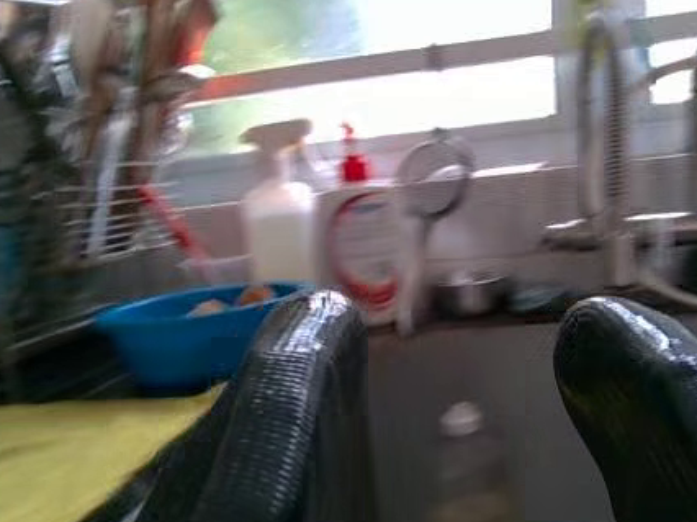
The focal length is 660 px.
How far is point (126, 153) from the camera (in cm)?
60.7
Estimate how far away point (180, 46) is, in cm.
62.7
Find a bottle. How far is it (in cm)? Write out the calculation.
Pixel: (462, 508)
Opposite edges: (434, 502), (514, 502)
Apparent span = 514 - 434 = 80 px
Real span ≈ 7.0 cm
Distance from the camera = focal length × real span / apparent span = 660 × 7.0 / 80 = 57.8 cm
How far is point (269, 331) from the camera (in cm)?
8.3
